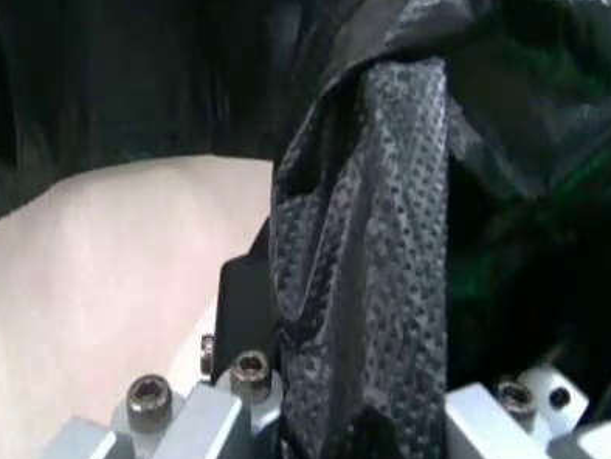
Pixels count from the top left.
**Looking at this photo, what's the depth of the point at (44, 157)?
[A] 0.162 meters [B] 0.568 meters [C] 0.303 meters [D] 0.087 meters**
C

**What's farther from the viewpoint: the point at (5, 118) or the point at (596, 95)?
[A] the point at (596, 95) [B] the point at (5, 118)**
B

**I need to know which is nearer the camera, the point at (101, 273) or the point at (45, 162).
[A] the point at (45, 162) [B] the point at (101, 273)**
A

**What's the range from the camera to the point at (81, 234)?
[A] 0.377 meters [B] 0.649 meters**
A

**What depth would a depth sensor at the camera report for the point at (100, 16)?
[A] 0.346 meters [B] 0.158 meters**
A

